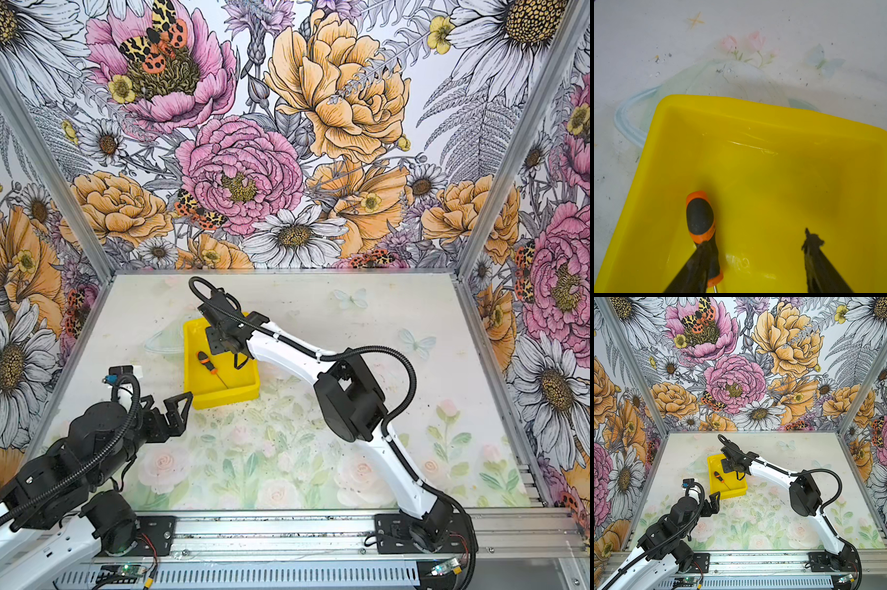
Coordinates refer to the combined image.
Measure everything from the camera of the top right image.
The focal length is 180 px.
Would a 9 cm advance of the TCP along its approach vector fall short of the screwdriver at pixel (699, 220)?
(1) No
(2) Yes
(1) No

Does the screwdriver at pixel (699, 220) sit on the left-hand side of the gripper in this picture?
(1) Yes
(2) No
(1) Yes

